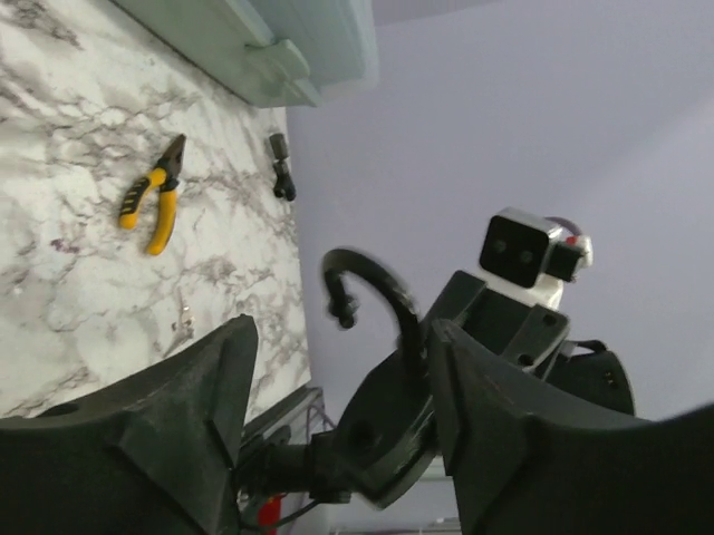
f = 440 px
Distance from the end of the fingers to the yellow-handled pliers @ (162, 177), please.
roughly 35.0 cm
